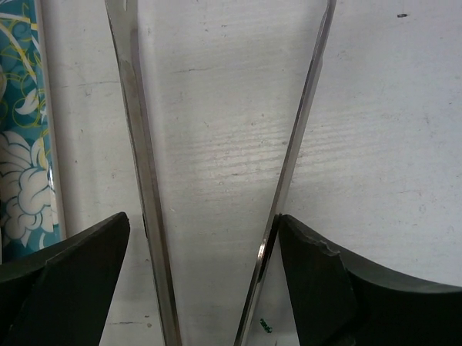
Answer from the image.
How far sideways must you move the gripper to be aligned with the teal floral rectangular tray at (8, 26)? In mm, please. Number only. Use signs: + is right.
-113
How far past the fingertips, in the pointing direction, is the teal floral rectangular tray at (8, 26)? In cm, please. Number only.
9.8
